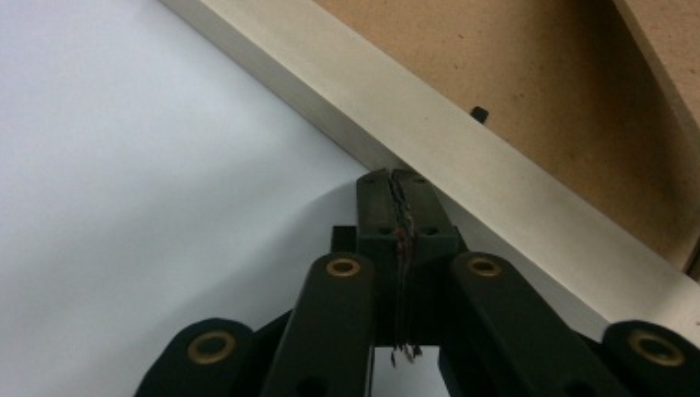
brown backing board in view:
Yes
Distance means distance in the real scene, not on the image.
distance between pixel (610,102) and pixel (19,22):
0.241 m
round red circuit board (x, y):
Not in view
